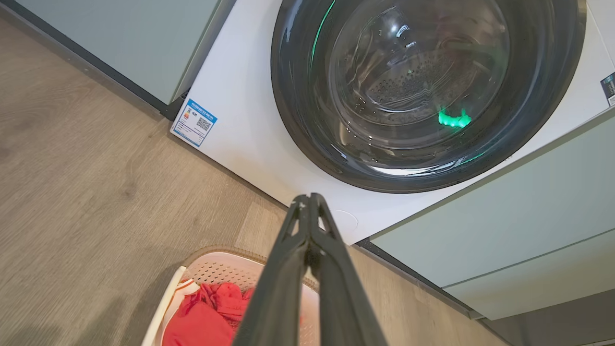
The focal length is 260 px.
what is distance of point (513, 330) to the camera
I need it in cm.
114.1 cm.
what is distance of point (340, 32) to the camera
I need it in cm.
41.3 cm.
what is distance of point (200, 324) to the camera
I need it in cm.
40.9 cm.
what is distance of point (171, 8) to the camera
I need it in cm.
43.2 cm.
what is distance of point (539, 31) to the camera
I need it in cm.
35.1 cm.
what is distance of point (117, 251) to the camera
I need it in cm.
44.9 cm.
